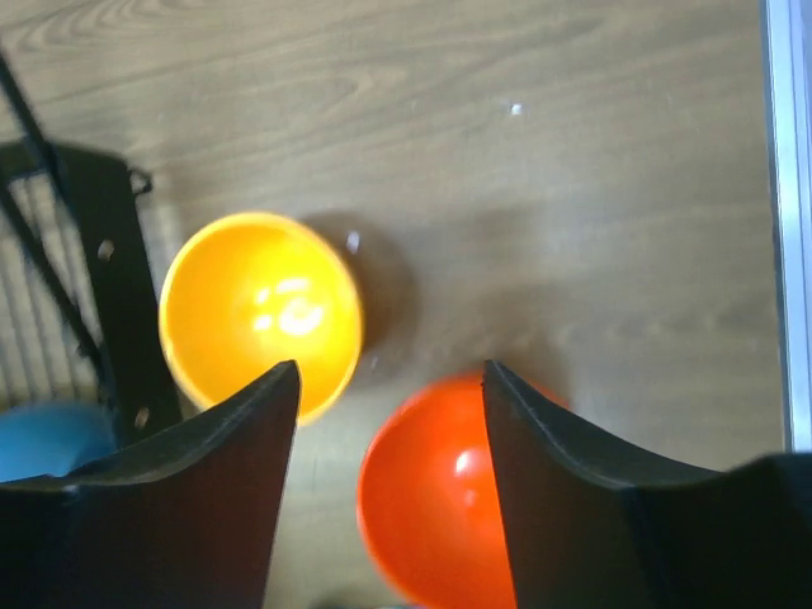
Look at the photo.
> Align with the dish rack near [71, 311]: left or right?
left
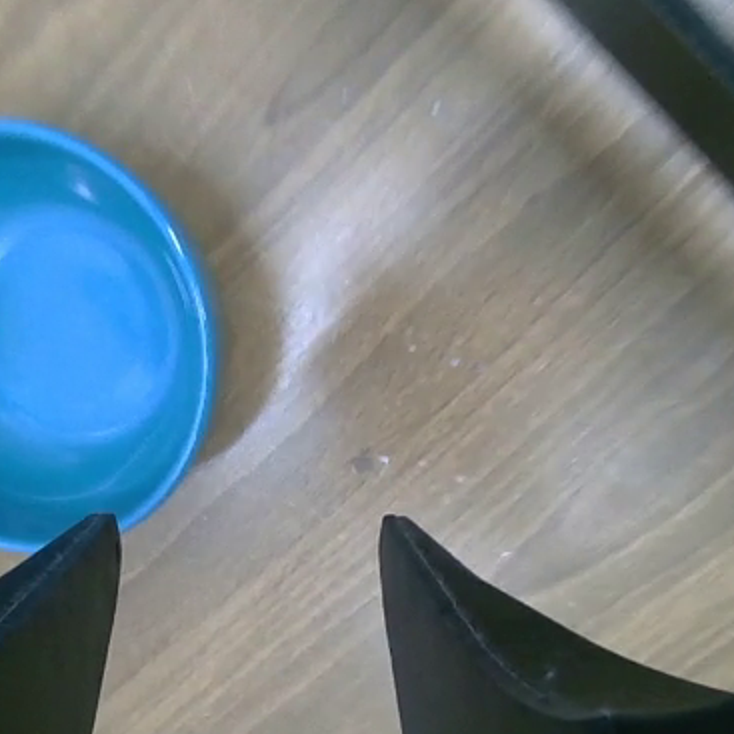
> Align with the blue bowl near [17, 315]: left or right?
left
